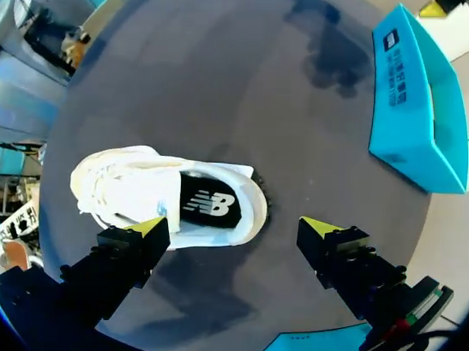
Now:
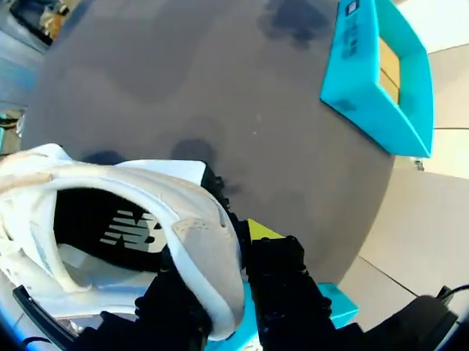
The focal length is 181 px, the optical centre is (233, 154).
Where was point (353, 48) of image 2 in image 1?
[402, 94]
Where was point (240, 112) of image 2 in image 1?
[292, 179]
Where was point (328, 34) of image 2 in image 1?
[370, 74]
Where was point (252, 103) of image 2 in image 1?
[305, 167]
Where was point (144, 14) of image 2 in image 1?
[172, 56]
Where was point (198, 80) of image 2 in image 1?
[245, 144]
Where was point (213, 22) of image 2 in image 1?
[255, 69]
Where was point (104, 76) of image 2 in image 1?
[131, 132]
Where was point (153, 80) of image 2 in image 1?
[191, 143]
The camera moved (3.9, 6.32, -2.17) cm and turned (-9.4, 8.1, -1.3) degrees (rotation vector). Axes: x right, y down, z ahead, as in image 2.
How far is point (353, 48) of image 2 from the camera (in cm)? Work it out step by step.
Same point in image 1: (402, 94)
Lens distortion: too large to triangulate
Estimated depth ~ 23.1 cm
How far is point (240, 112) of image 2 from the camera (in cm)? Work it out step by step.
Same point in image 1: (292, 179)
Lens distortion: small
Corrected for the turn = (292, 179) rotated by (9.4, -8.1, 1.3) degrees = (264, 150)
Disparity in y = 150 - 112 = 38 px
Pixels from centre = 150 - 154 = -4 px
Depth = (focal length * move down - pixels from centre * move ahead) / disparity = (181 * 6.32 - (-4) * (-2.17)) / 38 = (1143.92 - 8.68) / 38 = 1135.24 / 38 = 29.9 cm
